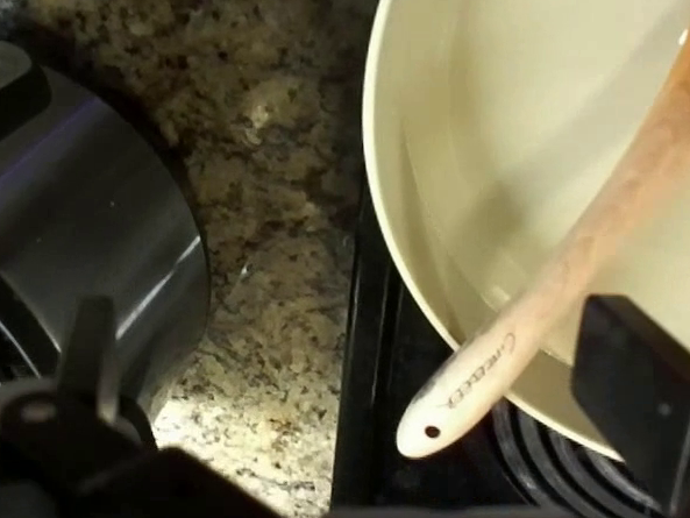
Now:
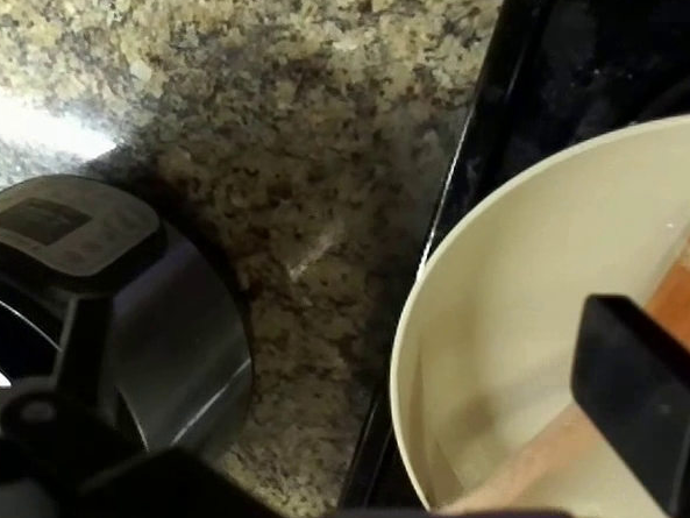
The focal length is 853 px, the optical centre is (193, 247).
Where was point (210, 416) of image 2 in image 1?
[155, 309]
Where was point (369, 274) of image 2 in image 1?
[322, 81]
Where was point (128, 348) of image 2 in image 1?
[9, 223]
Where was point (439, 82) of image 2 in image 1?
out of view
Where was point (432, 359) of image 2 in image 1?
[422, 147]
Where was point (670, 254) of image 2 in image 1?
out of view
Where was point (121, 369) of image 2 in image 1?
[2, 251]
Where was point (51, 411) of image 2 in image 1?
on the gripper
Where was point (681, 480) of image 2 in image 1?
on the gripper
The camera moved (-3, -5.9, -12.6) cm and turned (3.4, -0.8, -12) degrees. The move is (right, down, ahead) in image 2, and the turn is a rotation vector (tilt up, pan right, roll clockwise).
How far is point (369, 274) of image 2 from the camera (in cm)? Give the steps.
Same point in image 1: (322, 81)
Lens distortion: small
With the camera's turn undone = (322, 81) rotated by (-3.4, 0.8, 12) degrees = (359, 164)
Shift in y = 164 − 274 = -110 px
Pixels from centre = 164 − 247 = -83 px
Depth = (focal length × move down − pixels from centre × move ahead) / shift = (853 × (-5.9) − (-83) × (-12.6)) / (-110) = (-5032.7 − 1045.8) / (-110) = -6078.5 / (-110) = 55.3 cm
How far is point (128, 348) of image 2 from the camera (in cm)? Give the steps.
Same point in image 1: (9, 223)
Lens distortion: small
With the camera's turn undone = (9, 223) rotated by (-3.4, 0.8, 12) degrees = (25, 237)
Shift in y = 237 − 348 = -111 px
Pixels from centre = 237 − 247 = -10 px
Depth = (focal length × move down − pixels from centre × move ahead) / shift = (853 × (-5.9) − (-10) × (-12.6)) / (-111) = (-5032.7 − 126) / (-111) = -5158.7 / (-111) = 46.5 cm
